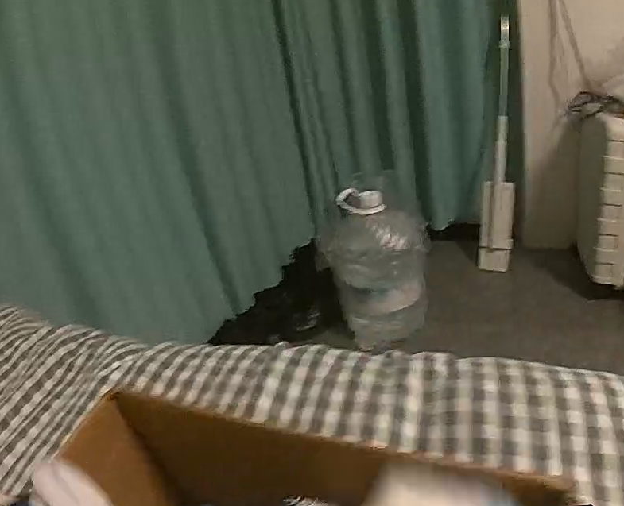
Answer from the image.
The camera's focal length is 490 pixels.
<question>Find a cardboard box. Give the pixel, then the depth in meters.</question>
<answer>[249, 449], 0.197 m</answer>
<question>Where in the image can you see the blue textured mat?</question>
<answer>I'd need a view that shows the blue textured mat, and this one doesn't.</answer>
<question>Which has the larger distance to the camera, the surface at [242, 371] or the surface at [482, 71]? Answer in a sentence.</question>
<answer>Between the surface at [482, 71] and the surface at [242, 371], the one that lies farther from the camera is the surface at [482, 71].</answer>
